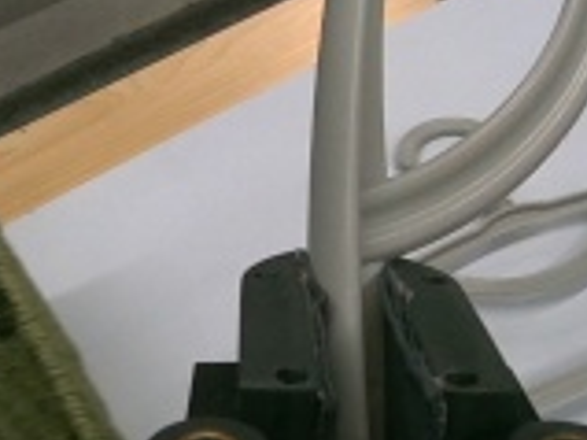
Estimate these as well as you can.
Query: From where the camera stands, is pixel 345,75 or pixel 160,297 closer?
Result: Pixel 345,75, by the look of it.
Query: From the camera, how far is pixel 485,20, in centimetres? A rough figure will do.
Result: About 53 cm from the camera.
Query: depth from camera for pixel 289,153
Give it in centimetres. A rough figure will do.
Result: Approximately 46 cm.
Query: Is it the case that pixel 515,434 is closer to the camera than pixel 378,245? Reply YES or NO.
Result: YES.
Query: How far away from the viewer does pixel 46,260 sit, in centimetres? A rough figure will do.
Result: Looks like 43 cm.
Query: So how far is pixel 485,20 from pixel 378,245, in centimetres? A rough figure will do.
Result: Roughly 45 cm.
